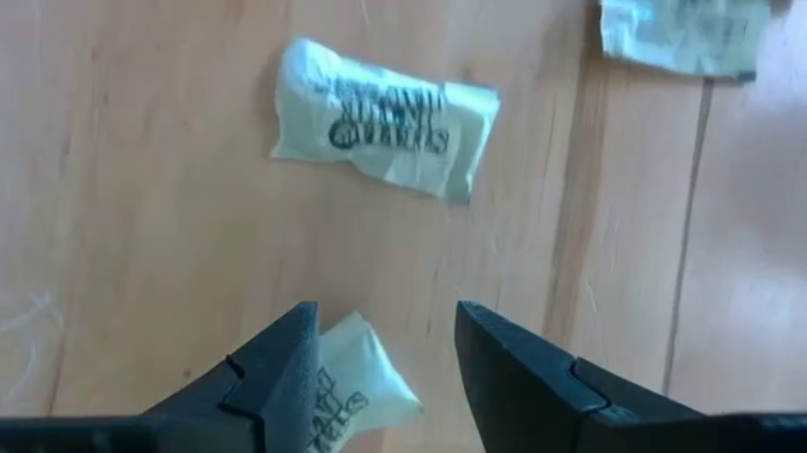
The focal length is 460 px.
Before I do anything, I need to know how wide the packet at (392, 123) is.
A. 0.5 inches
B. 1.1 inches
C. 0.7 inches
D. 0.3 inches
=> B
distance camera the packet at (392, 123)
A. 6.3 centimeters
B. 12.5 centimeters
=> B
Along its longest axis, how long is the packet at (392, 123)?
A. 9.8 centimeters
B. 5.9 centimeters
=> B
